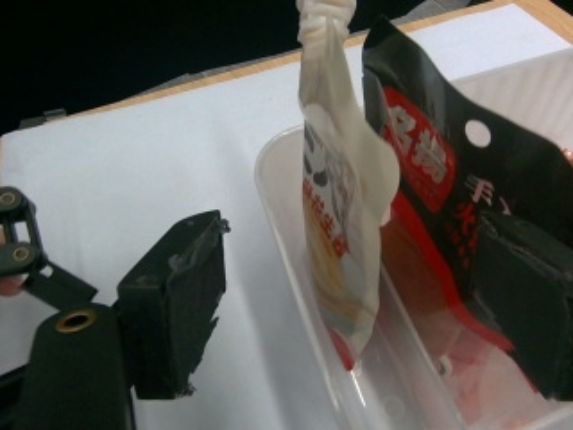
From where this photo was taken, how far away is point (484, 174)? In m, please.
roughly 0.103 meters

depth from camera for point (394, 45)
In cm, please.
roughly 12.6 centimeters

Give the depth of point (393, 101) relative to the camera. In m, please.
roughly 0.136 meters

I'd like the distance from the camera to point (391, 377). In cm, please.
roughly 20.0 centimeters

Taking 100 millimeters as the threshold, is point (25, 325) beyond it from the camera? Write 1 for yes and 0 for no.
1

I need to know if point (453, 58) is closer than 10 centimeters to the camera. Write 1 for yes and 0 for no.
0

